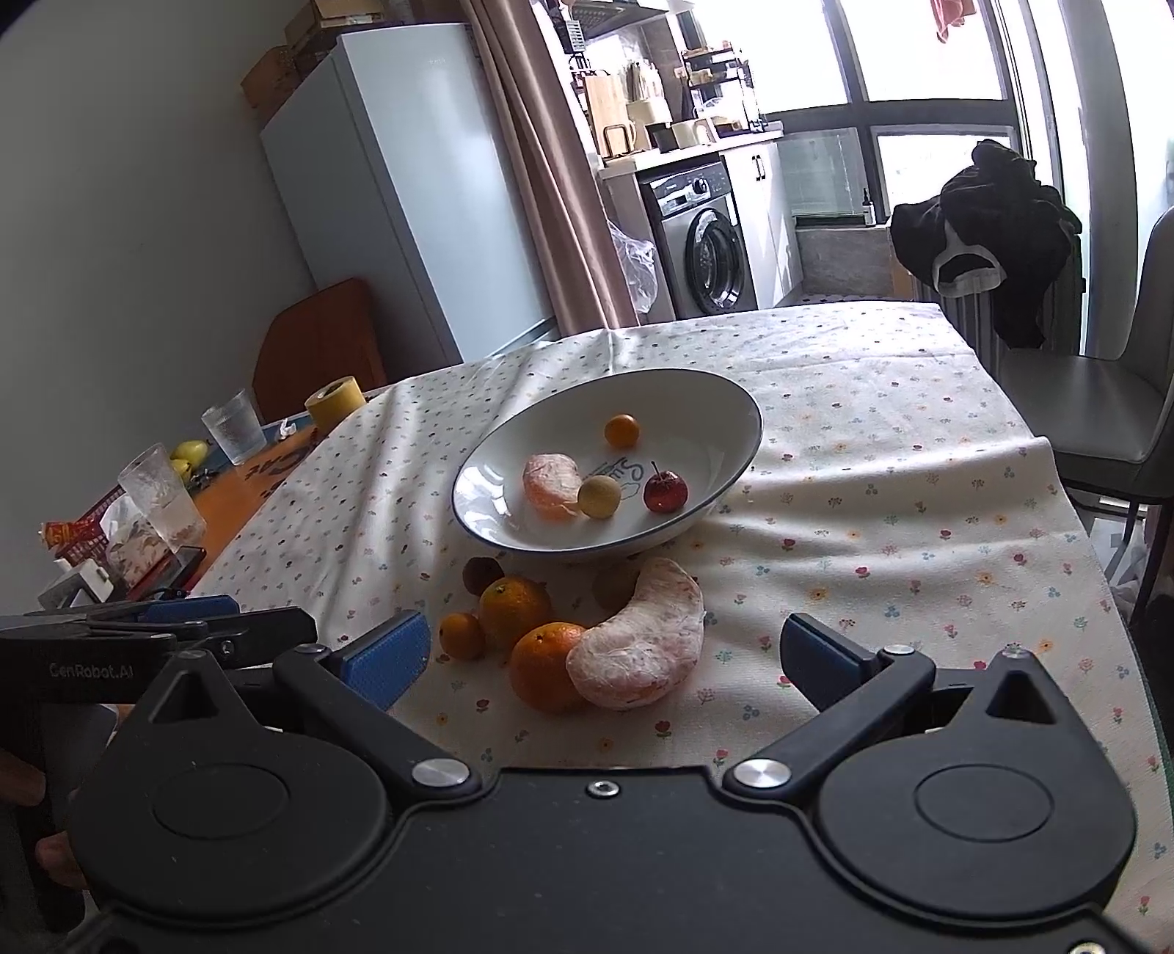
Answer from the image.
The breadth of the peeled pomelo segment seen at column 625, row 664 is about 1.6 inches.
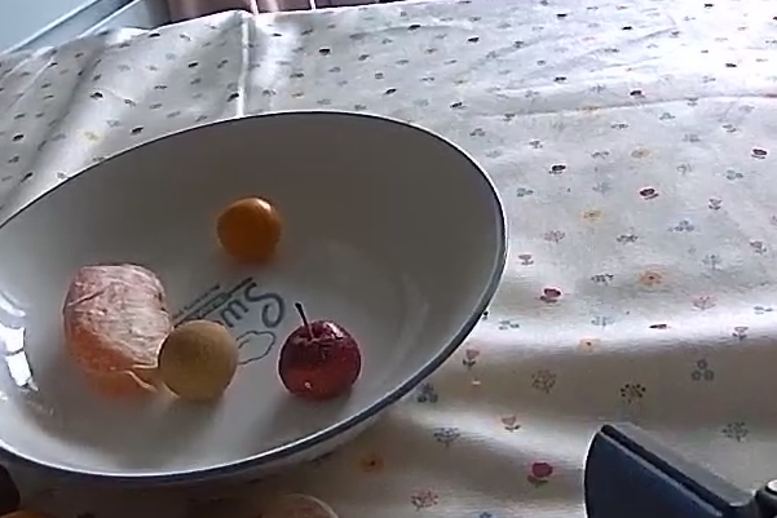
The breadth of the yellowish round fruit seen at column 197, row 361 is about 1.0 inches.
